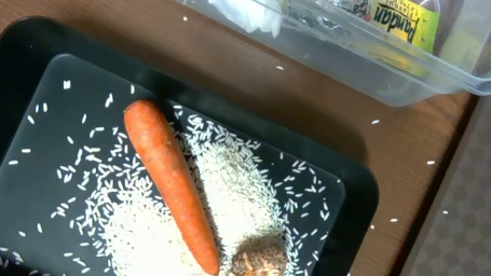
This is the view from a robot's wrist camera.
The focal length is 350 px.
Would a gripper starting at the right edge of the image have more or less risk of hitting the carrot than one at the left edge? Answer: less
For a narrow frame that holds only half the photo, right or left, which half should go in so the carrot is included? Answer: left
